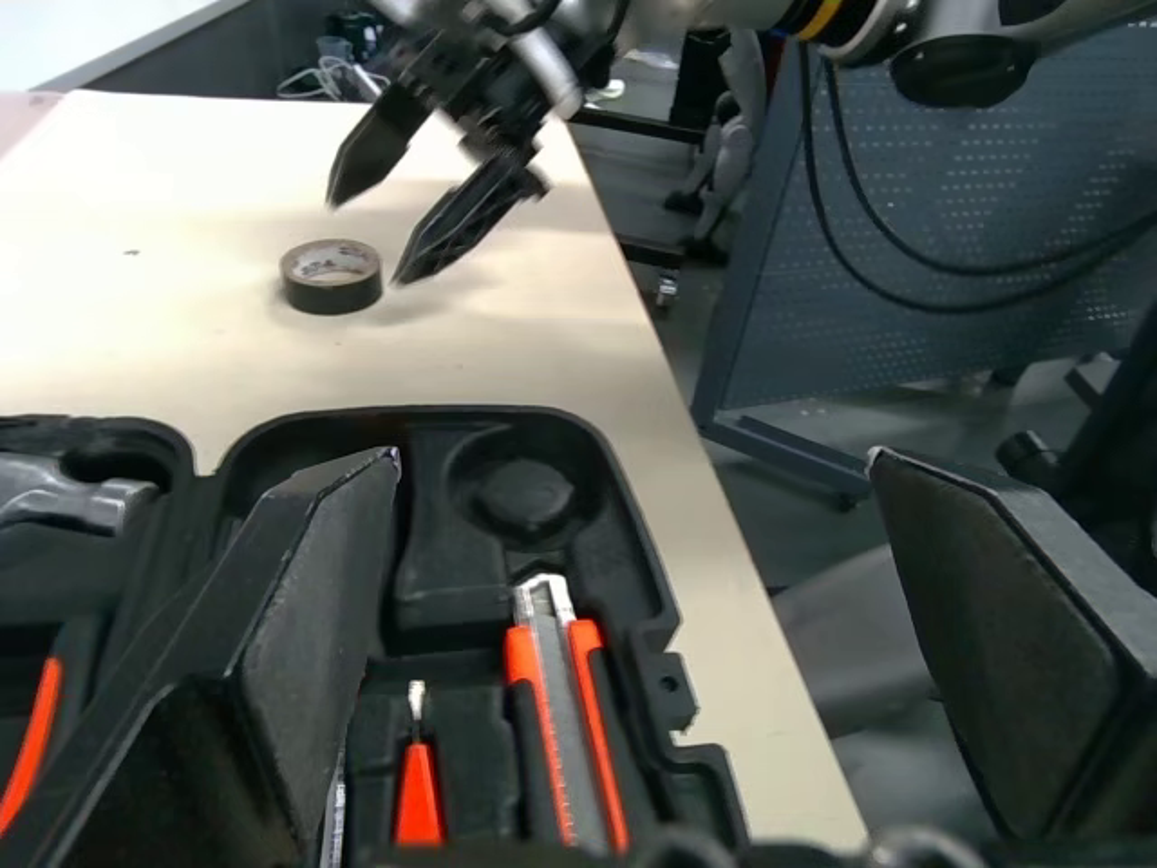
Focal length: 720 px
[request] Give the depth of the grey tape roll relative to the camera. [inches] Round it.
[reply] Approximately 15in.
[request] Would a 0.8in slot accommodate the grey tape roll widthwise? Yes or no?
[reply] No.
